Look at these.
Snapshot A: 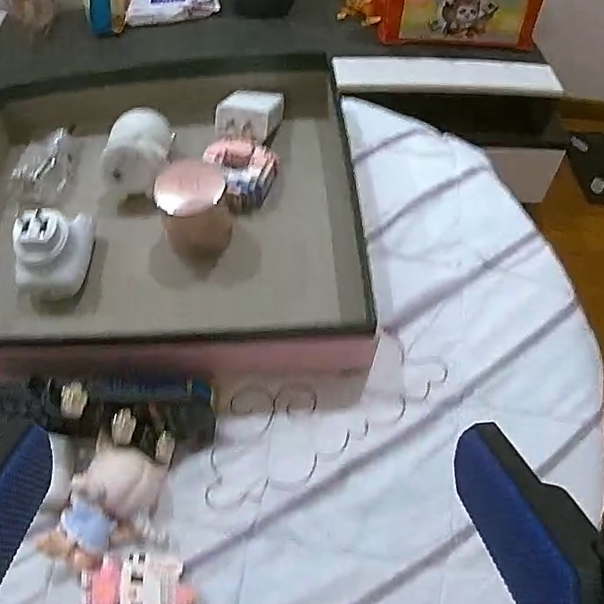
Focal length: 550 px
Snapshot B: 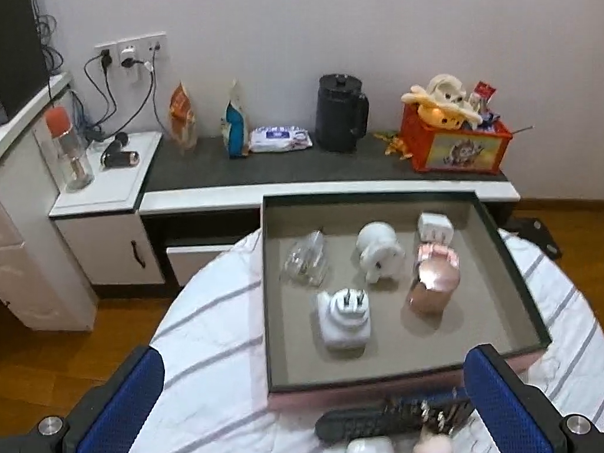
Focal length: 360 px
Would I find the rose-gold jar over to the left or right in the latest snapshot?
right

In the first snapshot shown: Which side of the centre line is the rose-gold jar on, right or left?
left

